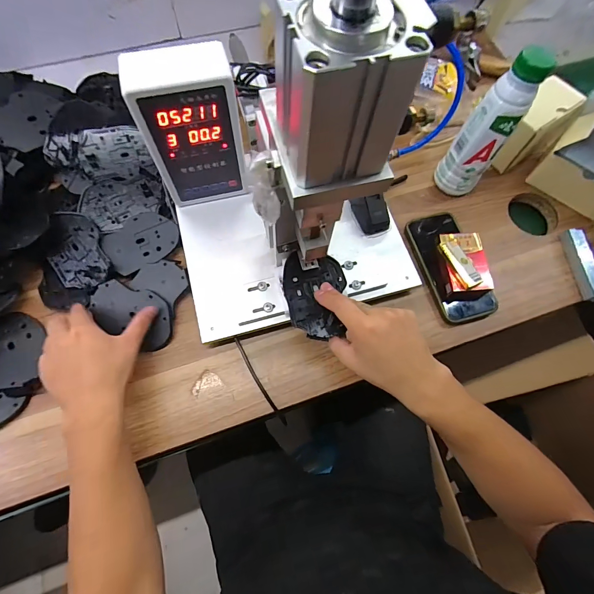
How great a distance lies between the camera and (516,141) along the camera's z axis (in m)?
0.511

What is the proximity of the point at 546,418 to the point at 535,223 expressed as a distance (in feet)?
2.577

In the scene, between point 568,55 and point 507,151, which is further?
point 568,55

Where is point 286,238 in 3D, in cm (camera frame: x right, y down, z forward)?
(-1.1, -6.5, 37.1)

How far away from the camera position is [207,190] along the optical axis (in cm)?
46.8

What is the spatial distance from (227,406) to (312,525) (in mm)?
178

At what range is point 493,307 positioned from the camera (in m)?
0.450

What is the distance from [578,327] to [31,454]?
45.38 inches

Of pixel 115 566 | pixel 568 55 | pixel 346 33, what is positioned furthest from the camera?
pixel 568 55

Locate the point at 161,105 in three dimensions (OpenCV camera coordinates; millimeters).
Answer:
(-140, -198, 343)

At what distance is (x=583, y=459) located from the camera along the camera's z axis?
95.9cm

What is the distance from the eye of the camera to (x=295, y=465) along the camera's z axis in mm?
643

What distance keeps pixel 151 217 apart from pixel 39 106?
24.5 cm

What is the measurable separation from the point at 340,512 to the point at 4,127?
2.333ft

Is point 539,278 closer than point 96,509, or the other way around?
point 96,509

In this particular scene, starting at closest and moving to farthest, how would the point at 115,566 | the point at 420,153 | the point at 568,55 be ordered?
1. the point at 115,566
2. the point at 420,153
3. the point at 568,55

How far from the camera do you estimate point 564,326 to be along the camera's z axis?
891 millimetres

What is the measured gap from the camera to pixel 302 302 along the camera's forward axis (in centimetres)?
39.2

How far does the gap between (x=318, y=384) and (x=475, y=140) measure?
385 millimetres

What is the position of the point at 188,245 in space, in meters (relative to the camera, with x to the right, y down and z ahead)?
(-0.151, -0.072, 0.464)

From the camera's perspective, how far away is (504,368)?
3.566 feet

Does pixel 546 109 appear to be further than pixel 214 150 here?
Yes

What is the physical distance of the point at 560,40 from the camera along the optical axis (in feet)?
2.307
